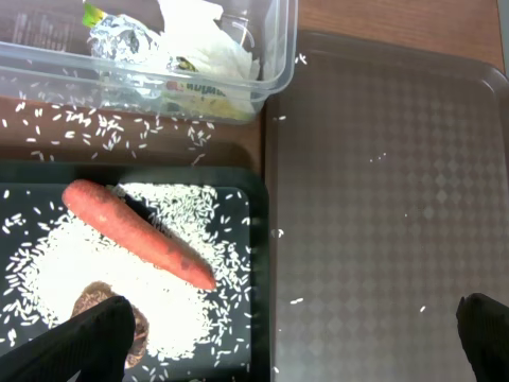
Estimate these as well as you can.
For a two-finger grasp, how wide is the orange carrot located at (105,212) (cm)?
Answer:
2.4 cm
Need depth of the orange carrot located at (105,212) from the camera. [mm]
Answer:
254 mm
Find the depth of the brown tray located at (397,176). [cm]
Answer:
35.6 cm
